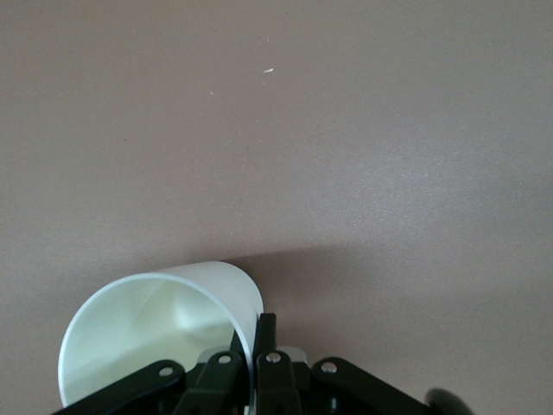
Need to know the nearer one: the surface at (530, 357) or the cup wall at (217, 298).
cup wall at (217, 298)
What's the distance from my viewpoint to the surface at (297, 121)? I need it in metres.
0.206
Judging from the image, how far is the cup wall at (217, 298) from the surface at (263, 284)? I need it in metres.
0.076
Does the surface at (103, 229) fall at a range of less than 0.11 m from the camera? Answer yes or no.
No
